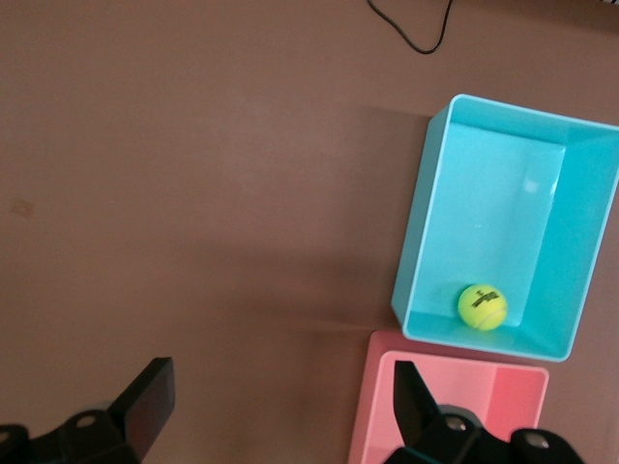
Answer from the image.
Can you tell how far the blue bin @ [503, 185] is from the camera in metres? Return JSON.
Answer:
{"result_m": 0.579}
Guess how far the spot at pixel [121, 247] is from the lens. Answer in metres. Return JSON.
Answer:
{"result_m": 0.557}
How far off is the spot at pixel [94, 225] from whoever took this picture in metres? Return JSON.
Answer:
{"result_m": 0.551}
Need depth of the spot at pixel [580, 332] from the camera. Answer in metres. Return JSON.
Answer:
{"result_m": 0.616}
From this vantage point, how far off is the spot at pixel [518, 39] in metres? Return JSON.
Answer:
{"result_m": 0.556}
what is distance of the spot at pixel [552, 90] to the camera
Answer in metres. Return JSON.
Answer:
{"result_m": 0.568}
